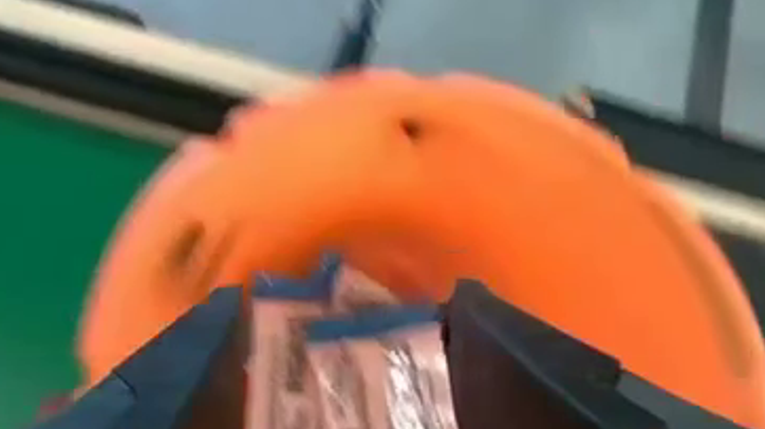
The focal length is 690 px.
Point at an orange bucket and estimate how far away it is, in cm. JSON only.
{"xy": [438, 176], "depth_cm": 24.2}
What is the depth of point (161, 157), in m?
0.319
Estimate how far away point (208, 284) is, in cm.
25.5
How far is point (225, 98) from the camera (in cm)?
31.5
